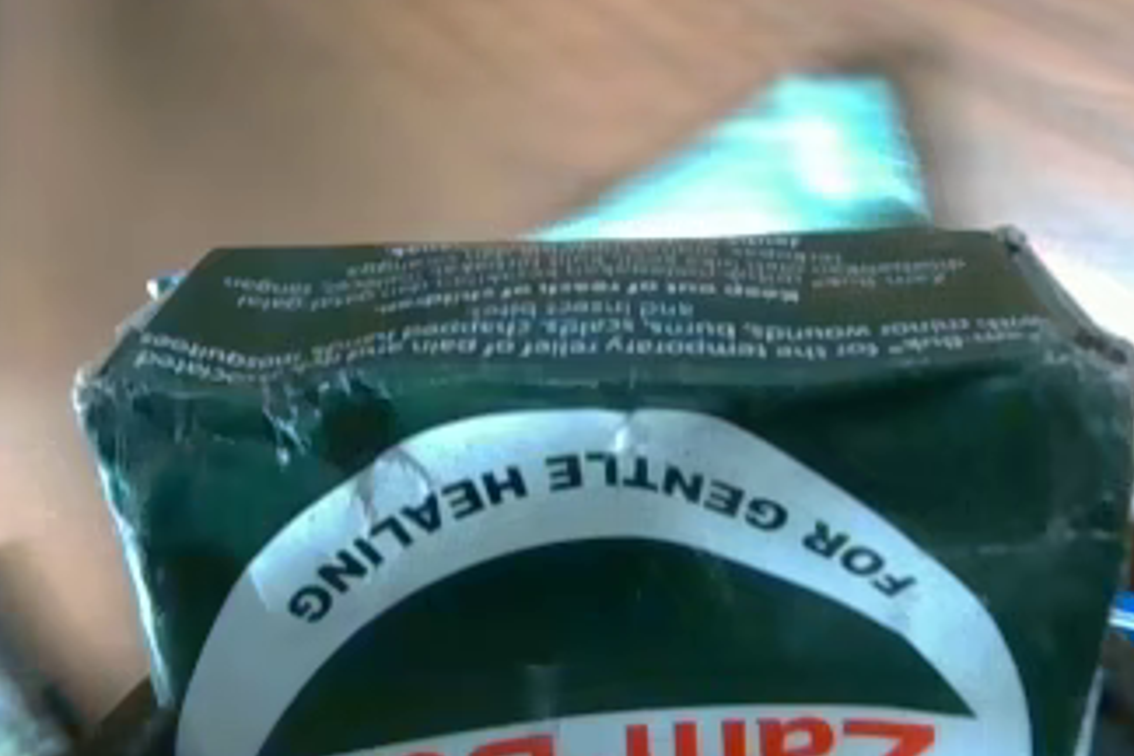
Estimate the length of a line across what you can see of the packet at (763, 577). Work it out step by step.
True span ≈ 5.9 cm
Edges: (138, 591), (1122, 569)
Span in the image = √((1122 − 138)² + (591 − 569)²) = 984 px
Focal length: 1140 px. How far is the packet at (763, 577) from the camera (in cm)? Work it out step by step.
Distance = focal length × true span ÷ span in the image = 1140 × 5.9 ÷ 984 = 6.8 cm
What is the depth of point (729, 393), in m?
0.06
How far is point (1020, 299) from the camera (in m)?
0.07
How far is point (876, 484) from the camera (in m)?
0.07
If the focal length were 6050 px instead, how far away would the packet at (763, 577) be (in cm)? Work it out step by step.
Distance = focal length × true span ÷ span in the image = 6050 × 5.9 ÷ 984 = 36.3 cm
